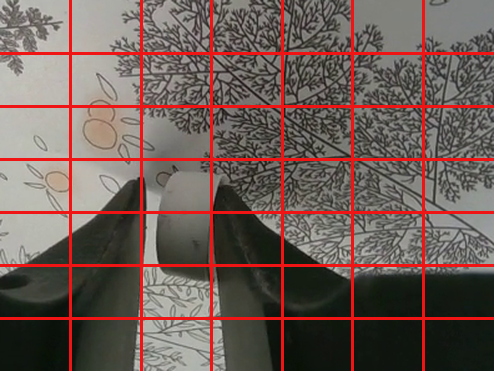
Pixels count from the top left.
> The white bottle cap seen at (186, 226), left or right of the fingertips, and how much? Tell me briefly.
Probably 0.1in to the right.
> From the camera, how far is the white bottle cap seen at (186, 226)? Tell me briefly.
5.4in, roughly.
